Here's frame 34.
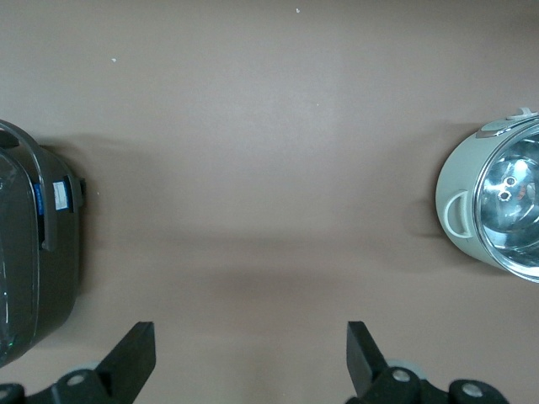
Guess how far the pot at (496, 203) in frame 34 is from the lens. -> about 55.6 cm
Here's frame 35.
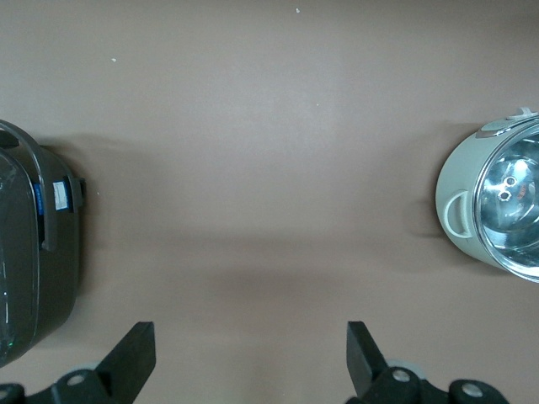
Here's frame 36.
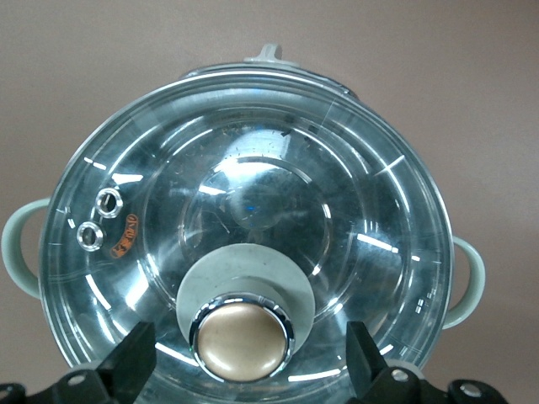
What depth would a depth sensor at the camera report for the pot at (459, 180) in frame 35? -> about 50.7 cm
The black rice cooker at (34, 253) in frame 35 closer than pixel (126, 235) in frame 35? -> yes
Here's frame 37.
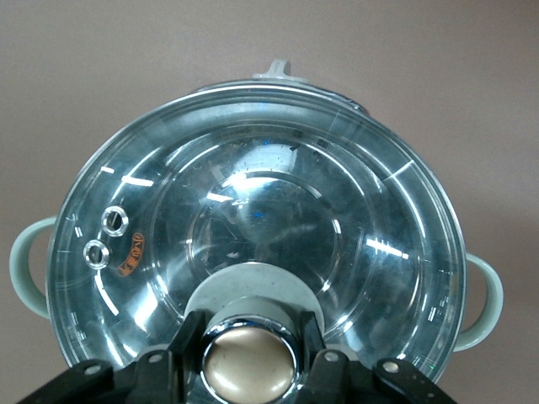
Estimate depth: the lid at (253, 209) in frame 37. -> about 20.3 cm
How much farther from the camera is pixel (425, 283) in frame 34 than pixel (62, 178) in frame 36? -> 44.3 cm
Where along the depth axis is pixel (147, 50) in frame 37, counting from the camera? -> about 28.9 cm
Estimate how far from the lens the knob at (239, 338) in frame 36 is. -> about 14.0 cm
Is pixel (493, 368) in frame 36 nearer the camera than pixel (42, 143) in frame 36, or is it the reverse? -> pixel (42, 143) in frame 36
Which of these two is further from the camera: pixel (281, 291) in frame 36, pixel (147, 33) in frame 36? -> pixel (147, 33) in frame 36
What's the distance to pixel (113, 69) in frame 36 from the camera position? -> about 29.4 cm
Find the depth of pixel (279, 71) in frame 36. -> about 16.3 cm
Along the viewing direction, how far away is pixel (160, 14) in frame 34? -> about 56.9 cm
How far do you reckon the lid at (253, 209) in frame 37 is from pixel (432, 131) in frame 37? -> about 20.5 cm
